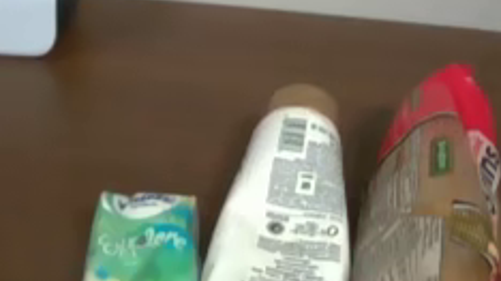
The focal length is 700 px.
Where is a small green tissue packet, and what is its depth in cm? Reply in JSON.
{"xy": [142, 262], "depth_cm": 30.4}
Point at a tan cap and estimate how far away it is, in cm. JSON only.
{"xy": [307, 99], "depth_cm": 39.1}
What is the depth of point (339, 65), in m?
0.55
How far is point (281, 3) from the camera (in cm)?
62.8
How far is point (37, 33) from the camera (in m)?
0.53
